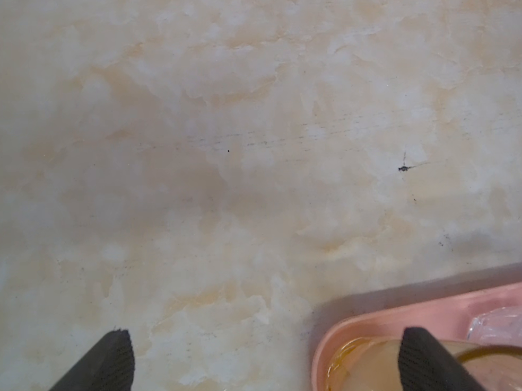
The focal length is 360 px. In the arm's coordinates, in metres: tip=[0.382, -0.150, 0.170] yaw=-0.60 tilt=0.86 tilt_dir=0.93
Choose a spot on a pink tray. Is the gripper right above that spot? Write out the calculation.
Pink tray: at (446, 316)
Where the gripper would land: (249, 325)
Gap right in the image: about 0.138 m
Gap up in the image: about 0.004 m
Image right, in the arm's axes = (cos(yaw), sin(yaw)) = (cos(-0.60), sin(-0.60)) = (0.825, -0.565)
Image up, in the arm's axes = (-sin(yaw), cos(yaw)) = (0.565, 0.825)
Move = gap right * image right + gap up * image up = 0.138 * (0.825, -0.565) + 0.004 * (0.565, 0.825) = (0.116, -0.075) m
New position = tip + move = (0.382, -0.150) + (0.116, -0.075) = (0.498, -0.225) m
Distance to move = sqrt(0.116^2 + (-0.075)^2) = 0.138 m
Lined up (within 0.02 m)? 0.138 >= 0.02, so no
